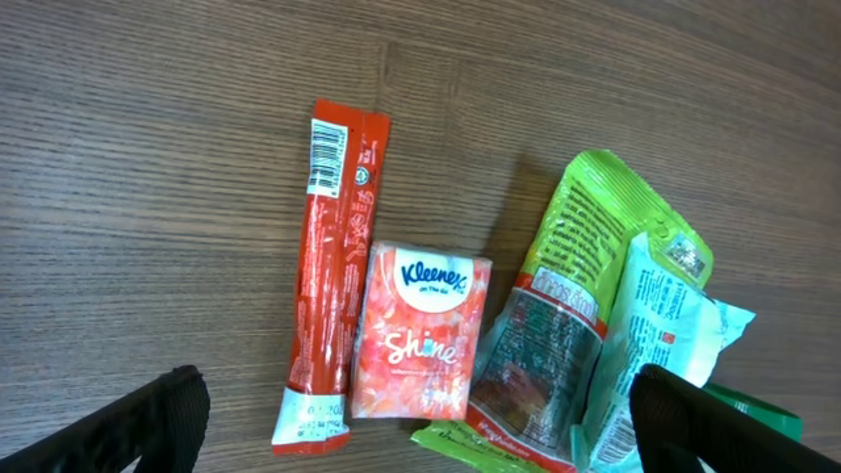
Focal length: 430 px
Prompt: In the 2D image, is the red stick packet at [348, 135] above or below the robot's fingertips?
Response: Above

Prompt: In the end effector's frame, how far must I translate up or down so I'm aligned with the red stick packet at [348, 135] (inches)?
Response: Up by 1.2 in

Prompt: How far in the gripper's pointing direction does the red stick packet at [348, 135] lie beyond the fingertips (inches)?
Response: 4.6 in

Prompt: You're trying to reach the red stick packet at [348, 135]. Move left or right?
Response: Left

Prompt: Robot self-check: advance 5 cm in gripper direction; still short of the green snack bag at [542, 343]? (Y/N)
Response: Y

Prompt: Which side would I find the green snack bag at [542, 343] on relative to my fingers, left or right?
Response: Right

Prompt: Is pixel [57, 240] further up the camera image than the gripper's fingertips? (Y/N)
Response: Y

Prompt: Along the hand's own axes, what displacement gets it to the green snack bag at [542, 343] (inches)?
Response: Right by 2.3 in, down by 2.6 in, forward by 3.6 in

